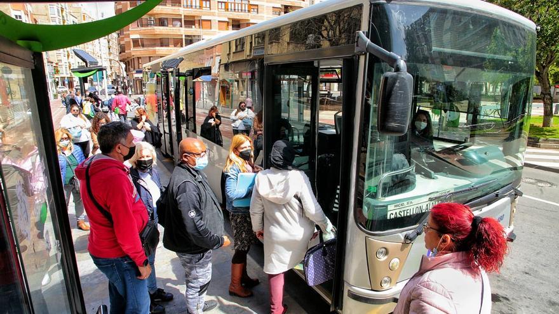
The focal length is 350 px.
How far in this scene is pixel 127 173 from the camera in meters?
2.46

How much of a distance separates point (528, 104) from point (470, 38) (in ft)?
4.62

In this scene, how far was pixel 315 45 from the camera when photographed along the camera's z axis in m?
2.99

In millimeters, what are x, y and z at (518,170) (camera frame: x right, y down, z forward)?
(2447, 143, 3557)

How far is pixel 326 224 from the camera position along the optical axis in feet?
9.65

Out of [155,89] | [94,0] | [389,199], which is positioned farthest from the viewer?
[155,89]

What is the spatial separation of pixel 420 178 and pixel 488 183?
81 cm

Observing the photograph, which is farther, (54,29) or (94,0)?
(54,29)

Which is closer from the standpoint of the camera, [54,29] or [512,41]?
[54,29]

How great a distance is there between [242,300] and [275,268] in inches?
33.2

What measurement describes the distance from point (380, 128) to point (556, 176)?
9592 millimetres

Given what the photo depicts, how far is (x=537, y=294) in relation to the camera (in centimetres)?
385

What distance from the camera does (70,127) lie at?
19.5 feet

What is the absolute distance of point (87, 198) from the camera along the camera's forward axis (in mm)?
2285

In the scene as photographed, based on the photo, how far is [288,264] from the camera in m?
3.04

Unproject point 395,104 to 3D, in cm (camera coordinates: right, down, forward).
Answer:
(72, -32, 215)

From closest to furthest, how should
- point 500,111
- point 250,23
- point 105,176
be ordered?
point 105,176 < point 500,111 < point 250,23

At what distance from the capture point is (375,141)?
254 cm

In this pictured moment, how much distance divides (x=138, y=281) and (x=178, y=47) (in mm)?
62095

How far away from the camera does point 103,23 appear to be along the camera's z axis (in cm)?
166

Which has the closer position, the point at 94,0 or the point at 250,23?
the point at 94,0

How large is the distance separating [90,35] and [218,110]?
11.6ft

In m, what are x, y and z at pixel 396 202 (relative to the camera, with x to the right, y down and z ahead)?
(0.90, 0.35, 2.67)
